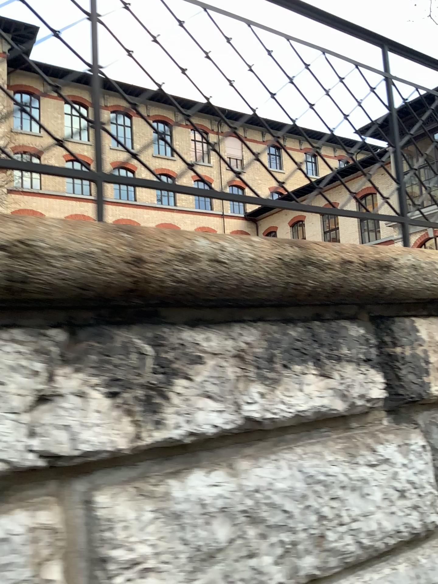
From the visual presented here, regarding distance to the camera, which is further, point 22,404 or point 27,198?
point 27,198

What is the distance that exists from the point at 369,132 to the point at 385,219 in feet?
1.20

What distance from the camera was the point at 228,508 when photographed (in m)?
1.30

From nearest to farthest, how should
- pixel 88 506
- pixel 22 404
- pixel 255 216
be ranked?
pixel 22 404
pixel 88 506
pixel 255 216

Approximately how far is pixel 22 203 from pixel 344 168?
4.09 ft

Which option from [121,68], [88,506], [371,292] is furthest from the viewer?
[371,292]

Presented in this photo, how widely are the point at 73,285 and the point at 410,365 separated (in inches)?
51.9

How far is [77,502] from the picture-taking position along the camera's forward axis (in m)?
1.17

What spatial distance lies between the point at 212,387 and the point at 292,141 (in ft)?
3.23

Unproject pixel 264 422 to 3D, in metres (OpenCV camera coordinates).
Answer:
(0.14, 0.41, 1.45)

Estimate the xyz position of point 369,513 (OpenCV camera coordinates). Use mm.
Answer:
(487, 731, 1560)

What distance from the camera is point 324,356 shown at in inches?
63.0

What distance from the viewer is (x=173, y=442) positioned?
134cm

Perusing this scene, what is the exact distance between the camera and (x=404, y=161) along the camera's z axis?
2.11m

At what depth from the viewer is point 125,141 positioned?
4.68 ft

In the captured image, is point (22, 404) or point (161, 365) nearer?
point (22, 404)

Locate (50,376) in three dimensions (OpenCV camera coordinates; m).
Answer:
(-0.39, 0.21, 1.13)

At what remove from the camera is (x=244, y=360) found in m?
1.43

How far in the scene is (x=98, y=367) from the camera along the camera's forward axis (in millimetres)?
1191

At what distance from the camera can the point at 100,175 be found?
1366 mm

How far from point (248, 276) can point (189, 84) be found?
0.70m

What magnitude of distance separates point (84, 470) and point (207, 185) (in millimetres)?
909
